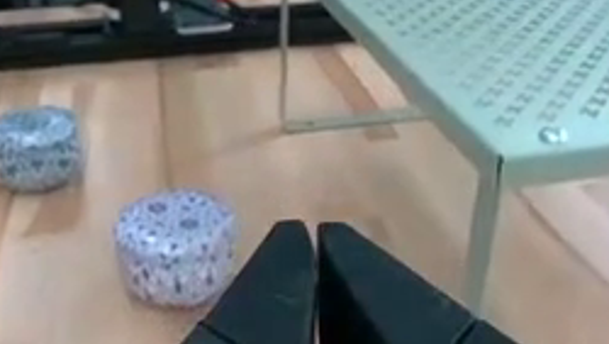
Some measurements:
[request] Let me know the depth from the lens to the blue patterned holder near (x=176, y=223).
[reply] 0.40 m
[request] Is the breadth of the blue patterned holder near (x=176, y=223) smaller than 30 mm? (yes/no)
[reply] No
